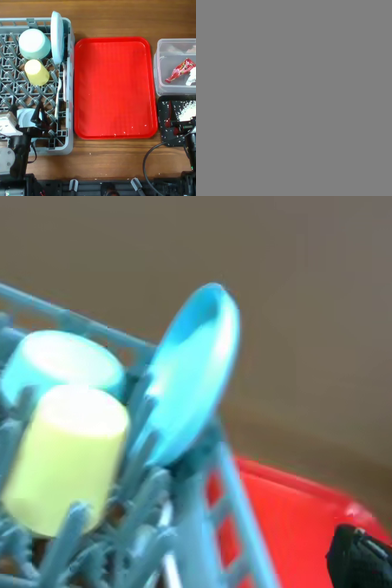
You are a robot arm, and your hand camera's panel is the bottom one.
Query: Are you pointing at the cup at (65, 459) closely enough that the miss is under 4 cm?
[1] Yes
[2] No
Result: [2]
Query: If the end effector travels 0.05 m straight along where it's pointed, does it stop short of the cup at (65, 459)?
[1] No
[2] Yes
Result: [2]
